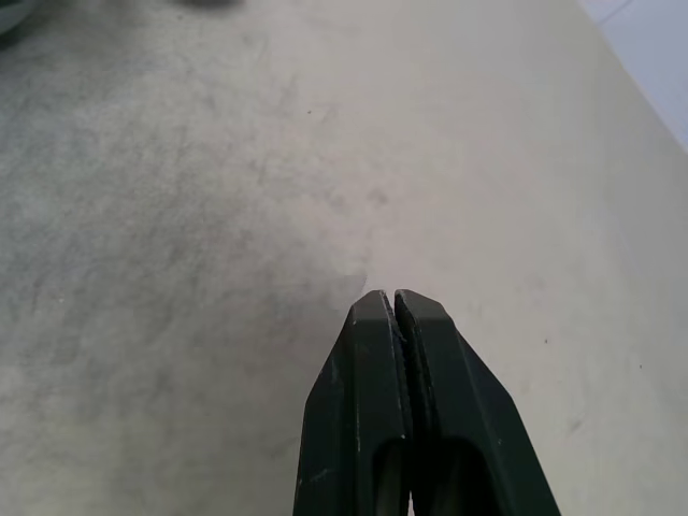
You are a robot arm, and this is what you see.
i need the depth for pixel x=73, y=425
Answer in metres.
0.087 meters
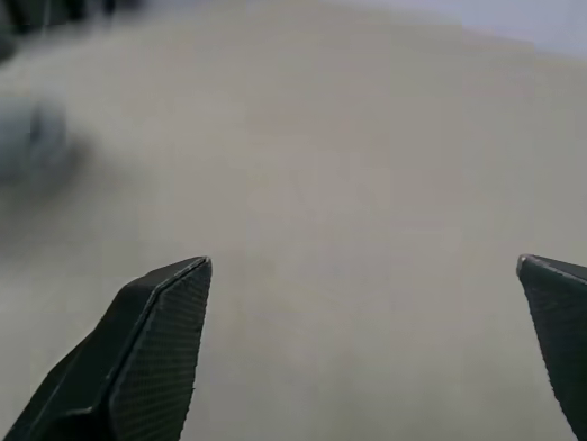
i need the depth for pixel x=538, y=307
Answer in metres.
0.090 meters
